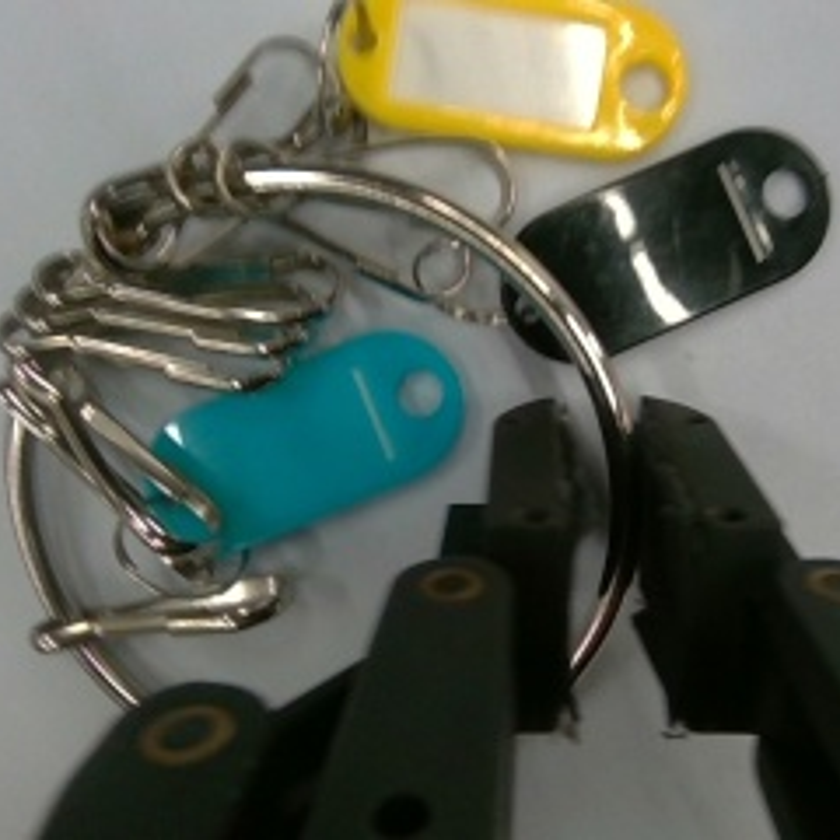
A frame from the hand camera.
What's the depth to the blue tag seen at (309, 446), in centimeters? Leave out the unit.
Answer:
10.7
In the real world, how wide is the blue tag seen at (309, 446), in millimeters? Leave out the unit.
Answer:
21
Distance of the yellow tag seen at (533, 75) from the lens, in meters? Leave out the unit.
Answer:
0.104
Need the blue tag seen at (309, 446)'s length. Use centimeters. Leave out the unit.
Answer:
4.0
